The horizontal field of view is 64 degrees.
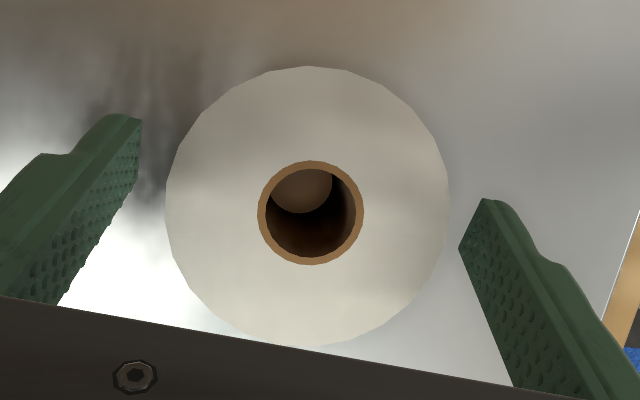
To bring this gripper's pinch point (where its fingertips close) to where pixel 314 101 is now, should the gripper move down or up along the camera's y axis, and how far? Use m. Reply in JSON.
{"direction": "up", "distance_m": 0.023}

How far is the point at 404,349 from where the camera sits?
217 millimetres

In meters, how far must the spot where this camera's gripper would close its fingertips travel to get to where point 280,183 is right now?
0.047

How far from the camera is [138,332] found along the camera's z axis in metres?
0.062

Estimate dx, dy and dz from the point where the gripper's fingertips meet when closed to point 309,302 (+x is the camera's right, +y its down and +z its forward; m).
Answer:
(-0.001, 0.033, -0.006)

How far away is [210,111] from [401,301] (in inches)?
3.01

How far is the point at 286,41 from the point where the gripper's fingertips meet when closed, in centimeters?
6.6

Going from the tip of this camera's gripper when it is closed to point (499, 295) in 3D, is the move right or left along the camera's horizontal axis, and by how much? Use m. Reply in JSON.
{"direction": "right", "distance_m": 0.048}

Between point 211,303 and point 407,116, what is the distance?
0.076 m

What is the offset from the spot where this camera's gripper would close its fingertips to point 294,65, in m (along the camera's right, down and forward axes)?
(-0.007, -0.047, 0.037)

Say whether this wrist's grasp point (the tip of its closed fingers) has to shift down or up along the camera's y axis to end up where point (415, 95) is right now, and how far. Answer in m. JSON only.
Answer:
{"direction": "up", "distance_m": 0.037}

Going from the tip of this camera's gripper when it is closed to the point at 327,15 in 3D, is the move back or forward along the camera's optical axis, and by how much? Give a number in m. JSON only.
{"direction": "forward", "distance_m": 0.035}

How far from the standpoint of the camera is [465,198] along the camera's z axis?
0.677 ft

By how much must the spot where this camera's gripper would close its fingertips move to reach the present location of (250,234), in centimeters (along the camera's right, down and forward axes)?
(-1.7, 1.3, -1.1)

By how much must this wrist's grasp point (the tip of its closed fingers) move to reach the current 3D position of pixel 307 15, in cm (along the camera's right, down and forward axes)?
(-0.2, -6.4, 3.5)

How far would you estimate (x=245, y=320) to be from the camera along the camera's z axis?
0.146 metres

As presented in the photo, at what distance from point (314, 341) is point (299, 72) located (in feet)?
0.252

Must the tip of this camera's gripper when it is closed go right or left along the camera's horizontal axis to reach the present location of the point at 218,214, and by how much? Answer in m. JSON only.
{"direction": "left", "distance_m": 0.025}

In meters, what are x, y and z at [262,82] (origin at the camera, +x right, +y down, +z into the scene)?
(-0.015, -0.031, 0.134)

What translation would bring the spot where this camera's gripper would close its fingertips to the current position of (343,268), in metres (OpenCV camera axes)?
(0.009, 0.023, -0.007)
